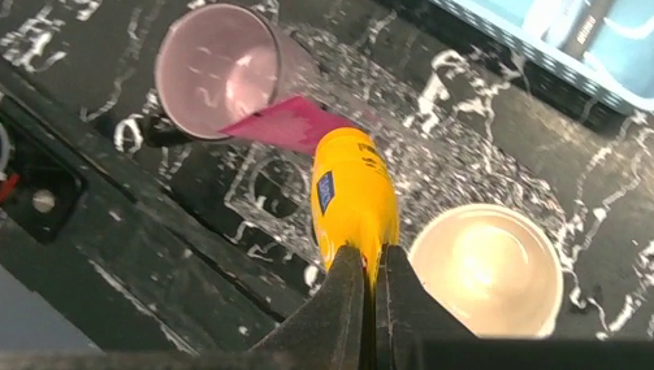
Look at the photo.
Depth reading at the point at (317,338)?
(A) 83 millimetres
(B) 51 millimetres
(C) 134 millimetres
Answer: (A)
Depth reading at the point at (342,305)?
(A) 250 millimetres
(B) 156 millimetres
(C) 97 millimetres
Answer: (C)
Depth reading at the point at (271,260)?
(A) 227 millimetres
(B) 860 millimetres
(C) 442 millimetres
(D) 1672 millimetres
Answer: (C)
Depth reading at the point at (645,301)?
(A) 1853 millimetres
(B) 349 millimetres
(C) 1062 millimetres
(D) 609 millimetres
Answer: (B)
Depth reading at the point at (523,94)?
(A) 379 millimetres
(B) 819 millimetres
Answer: (A)
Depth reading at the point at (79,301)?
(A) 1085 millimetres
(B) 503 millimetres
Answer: (B)
